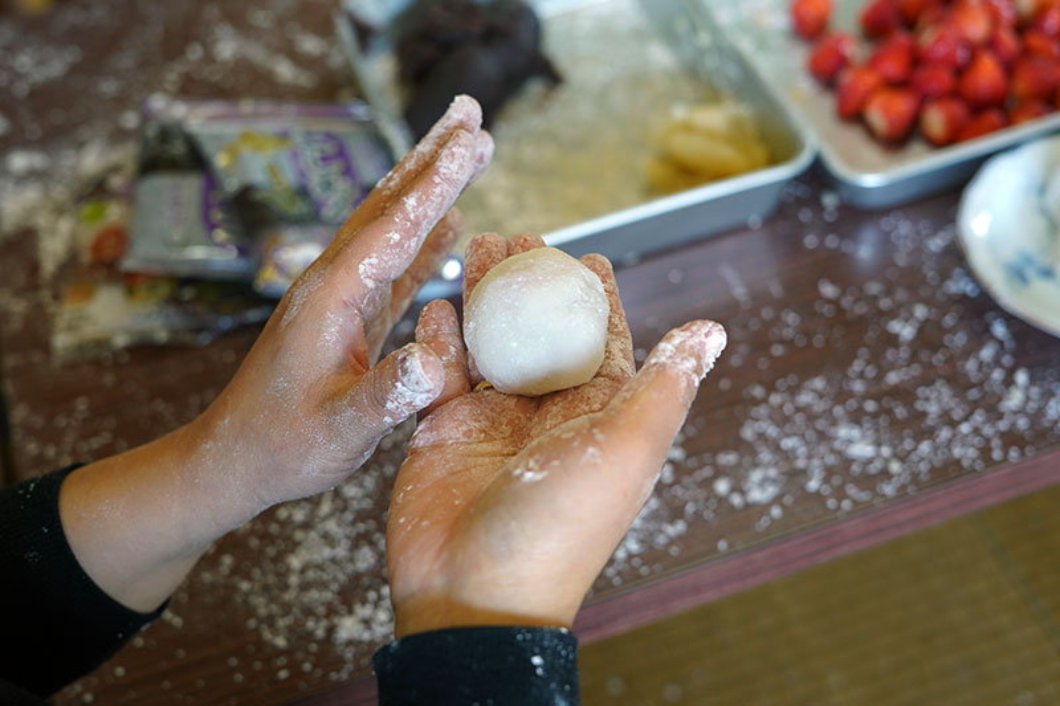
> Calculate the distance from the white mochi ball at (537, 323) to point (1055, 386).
That's roughly 23.8 cm.
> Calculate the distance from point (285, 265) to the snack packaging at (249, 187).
That's roughly 5.3 cm.
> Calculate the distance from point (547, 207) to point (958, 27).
That's roughly 21.6 cm.
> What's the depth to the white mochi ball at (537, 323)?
Close to 41.4 cm.
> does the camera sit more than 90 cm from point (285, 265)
no
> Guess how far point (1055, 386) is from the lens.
Approximately 51.8 cm.
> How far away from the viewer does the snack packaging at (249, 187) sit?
It's about 57.2 cm away.
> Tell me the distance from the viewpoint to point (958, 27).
I'd say 61.0 cm.
